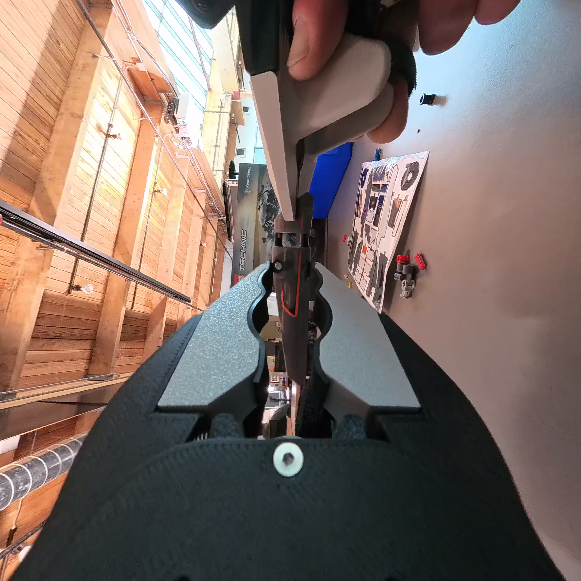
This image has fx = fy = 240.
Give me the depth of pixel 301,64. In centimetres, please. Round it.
~10 cm

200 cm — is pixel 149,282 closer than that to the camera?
No

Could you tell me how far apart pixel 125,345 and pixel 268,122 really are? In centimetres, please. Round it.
~486 cm

